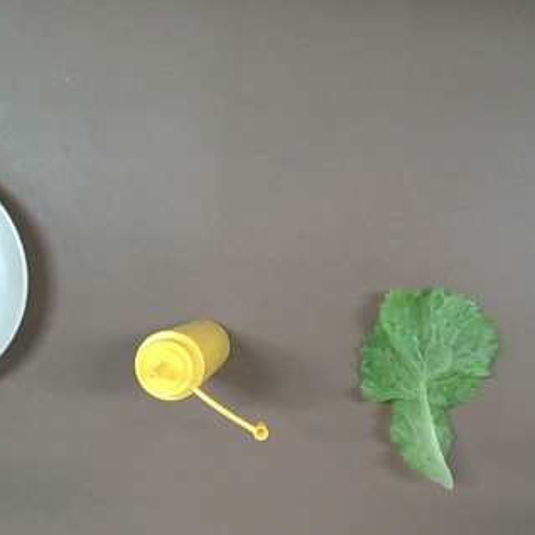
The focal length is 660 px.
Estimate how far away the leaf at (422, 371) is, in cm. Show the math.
Real span ≈ 14.2 cm
Edges: (397, 447), (449, 292)
Span in pixels = √((449 − 397)² + (447 − 292)²) = 163 px
Distance = focal length × real span ÷ span in pixels = 660 × 14.2 ÷ 163 = 57.5 cm
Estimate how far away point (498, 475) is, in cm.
59.7
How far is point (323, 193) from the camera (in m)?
0.562
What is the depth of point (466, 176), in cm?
55.8
